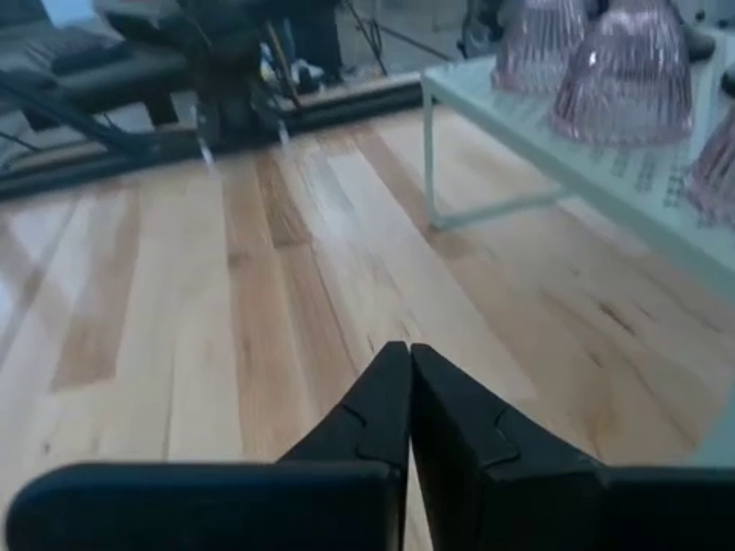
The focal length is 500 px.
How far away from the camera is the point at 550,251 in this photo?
15.94 inches

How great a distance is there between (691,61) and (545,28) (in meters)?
0.10

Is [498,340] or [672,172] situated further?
[498,340]

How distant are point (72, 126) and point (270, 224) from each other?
340 millimetres

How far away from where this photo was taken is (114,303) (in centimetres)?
42.2

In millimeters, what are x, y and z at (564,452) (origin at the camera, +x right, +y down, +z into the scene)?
(25, 22, 62)

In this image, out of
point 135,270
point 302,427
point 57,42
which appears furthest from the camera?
point 57,42

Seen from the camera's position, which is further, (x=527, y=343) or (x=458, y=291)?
(x=458, y=291)

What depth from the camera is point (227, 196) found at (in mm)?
567

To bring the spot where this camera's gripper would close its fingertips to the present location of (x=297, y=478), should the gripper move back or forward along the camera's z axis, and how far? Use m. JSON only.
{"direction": "back", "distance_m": 0.074}

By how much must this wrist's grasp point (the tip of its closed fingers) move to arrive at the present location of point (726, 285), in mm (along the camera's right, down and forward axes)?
(107, -16, 52)

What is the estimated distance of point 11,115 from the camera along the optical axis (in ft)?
2.54

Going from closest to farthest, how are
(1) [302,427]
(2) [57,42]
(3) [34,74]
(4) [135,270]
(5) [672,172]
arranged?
1. (5) [672,172]
2. (1) [302,427]
3. (4) [135,270]
4. (3) [34,74]
5. (2) [57,42]

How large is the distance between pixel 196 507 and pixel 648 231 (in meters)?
0.20

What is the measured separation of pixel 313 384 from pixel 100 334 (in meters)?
0.19

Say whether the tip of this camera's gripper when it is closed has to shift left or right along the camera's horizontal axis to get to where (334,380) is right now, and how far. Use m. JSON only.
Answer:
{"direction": "left", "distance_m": 0.031}

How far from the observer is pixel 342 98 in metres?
0.75

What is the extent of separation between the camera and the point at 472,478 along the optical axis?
0.06 meters

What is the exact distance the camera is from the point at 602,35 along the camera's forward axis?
9.52 inches

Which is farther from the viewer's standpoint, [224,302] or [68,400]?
[224,302]

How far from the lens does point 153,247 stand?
19.40 inches

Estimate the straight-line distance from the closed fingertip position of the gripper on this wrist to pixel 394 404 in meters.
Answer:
0.04

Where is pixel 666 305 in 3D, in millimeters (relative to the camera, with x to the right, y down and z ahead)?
(203, 20, 338)

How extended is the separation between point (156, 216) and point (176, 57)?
21.73 inches

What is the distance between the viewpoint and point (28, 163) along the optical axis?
27.32 inches

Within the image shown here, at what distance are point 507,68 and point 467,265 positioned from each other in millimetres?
150

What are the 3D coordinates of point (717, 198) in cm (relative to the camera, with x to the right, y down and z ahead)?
(12.7, -2.8, 18.1)
